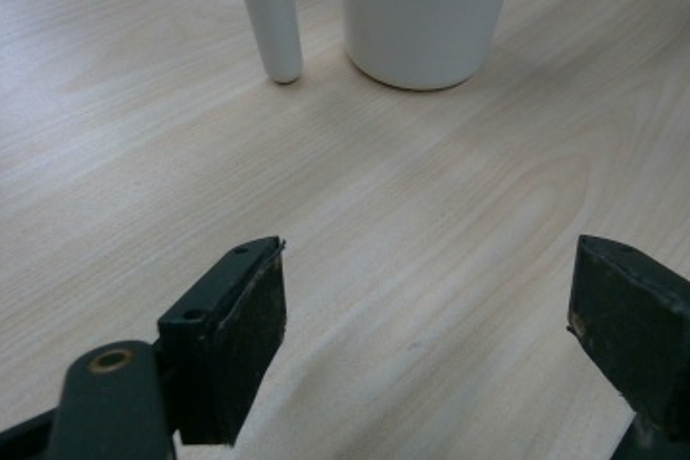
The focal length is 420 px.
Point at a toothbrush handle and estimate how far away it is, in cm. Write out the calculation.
Position in the image: (277, 24)
Edge pixels: (258, 42), (298, 37)
Apparent size = sqrt((298 - 258)**2 + (42 - 37)**2) = 40 px
Real size ~ 1.6 cm
Distance from the camera = focal length * real size / apparent size = 420 * 1.6 / 40 = 16.8 cm
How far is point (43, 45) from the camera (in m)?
0.197
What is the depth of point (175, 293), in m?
0.131
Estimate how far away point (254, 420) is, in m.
0.112
